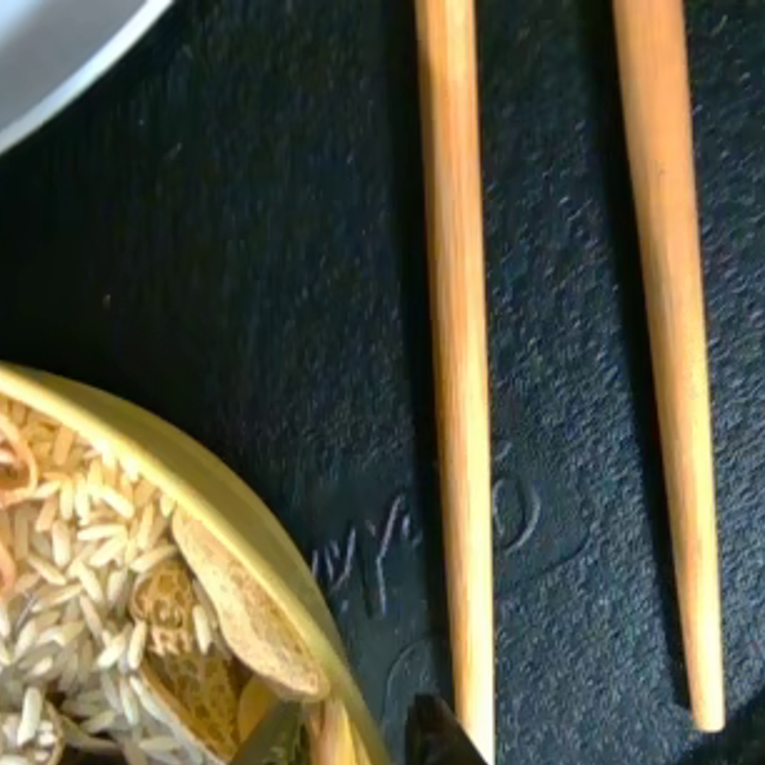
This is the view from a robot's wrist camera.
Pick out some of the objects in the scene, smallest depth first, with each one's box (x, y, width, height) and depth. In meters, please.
1. wooden chopstick: [615, 0, 110, 732], 0.101 m
2. wooden chopstick: [418, 0, 77, 765], 0.103 m

